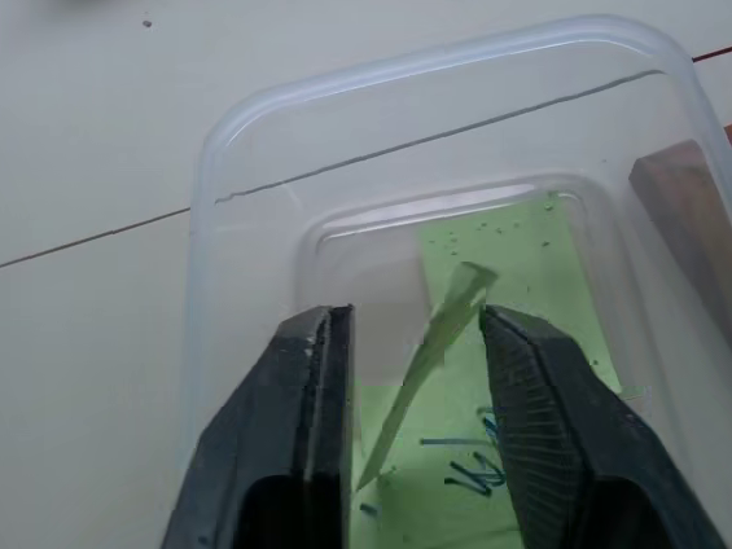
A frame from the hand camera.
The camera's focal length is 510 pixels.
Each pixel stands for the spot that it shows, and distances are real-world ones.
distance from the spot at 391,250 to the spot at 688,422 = 10.0cm
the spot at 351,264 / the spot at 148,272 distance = 7.9cm
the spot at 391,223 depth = 17.7cm
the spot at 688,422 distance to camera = 13.8cm
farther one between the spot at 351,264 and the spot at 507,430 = the spot at 351,264
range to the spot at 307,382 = 6.8cm
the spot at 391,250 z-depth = 17.4cm
